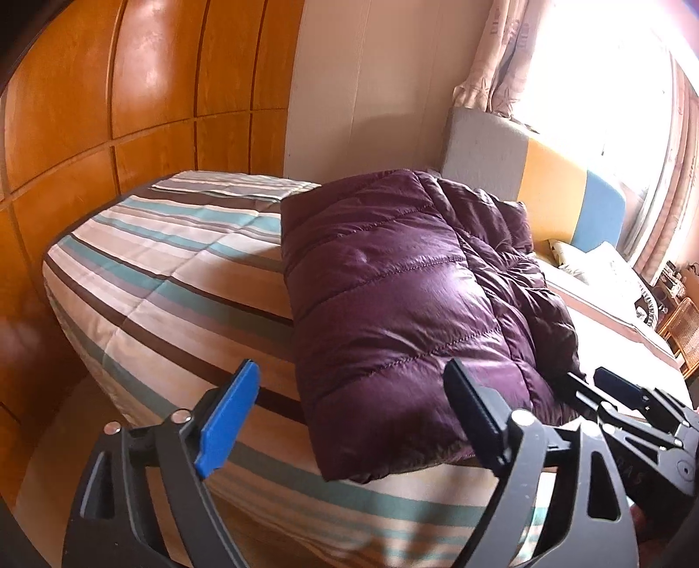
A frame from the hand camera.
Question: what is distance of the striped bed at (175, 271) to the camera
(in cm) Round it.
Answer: 32 centimeters.

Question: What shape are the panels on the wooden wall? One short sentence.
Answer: The wooden panels are roughly rectangular.

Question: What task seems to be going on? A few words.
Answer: Folding a puffer jacket

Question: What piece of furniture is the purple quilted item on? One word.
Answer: Bed

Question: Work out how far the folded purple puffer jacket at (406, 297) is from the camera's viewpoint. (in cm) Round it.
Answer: 17 centimeters.

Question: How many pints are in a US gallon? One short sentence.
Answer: There are eight pints in a US gallon.

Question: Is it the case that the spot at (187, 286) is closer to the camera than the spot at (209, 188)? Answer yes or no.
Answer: Yes.

